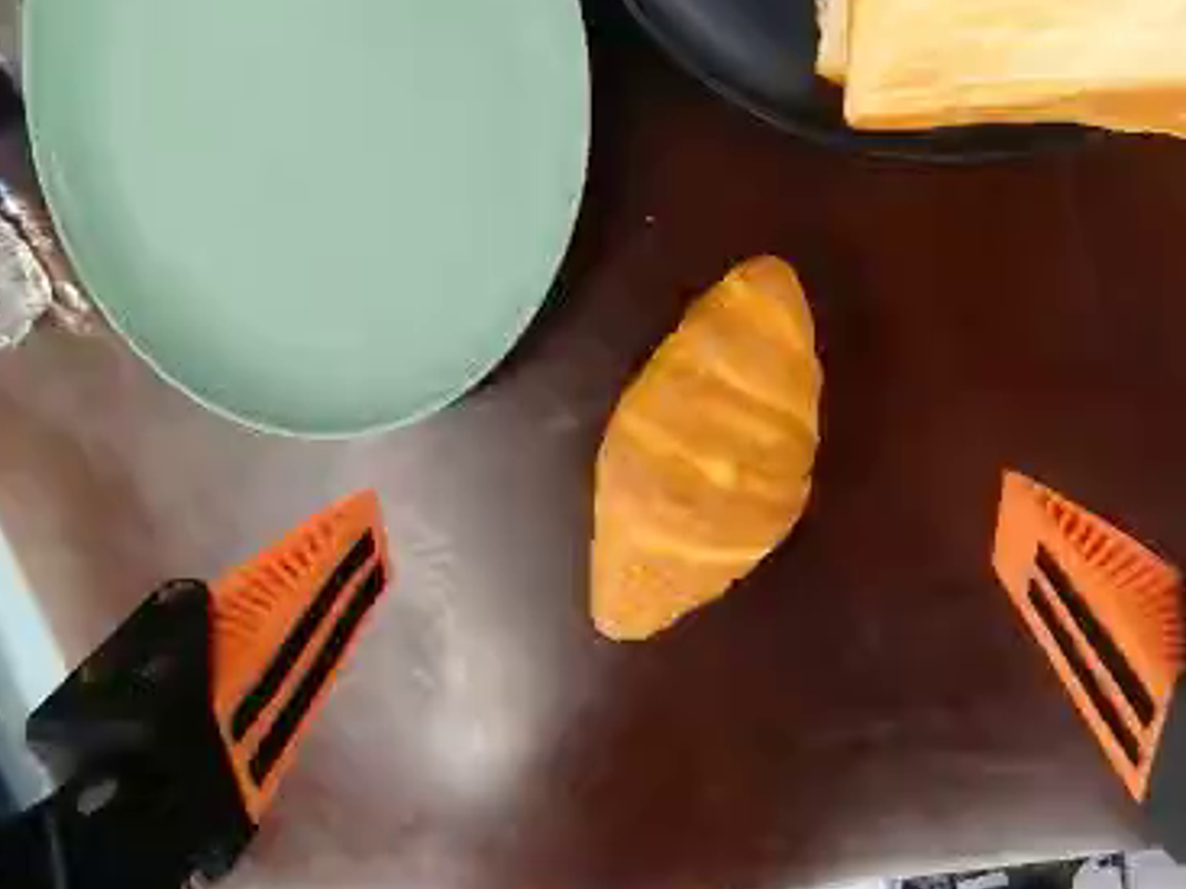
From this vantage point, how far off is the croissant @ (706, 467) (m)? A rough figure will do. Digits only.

0.23

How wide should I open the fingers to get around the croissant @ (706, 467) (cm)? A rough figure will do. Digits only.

7

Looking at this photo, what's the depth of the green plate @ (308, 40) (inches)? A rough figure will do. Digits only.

11

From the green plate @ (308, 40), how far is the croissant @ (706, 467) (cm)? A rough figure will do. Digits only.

22

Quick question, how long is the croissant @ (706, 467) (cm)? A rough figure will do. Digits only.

10

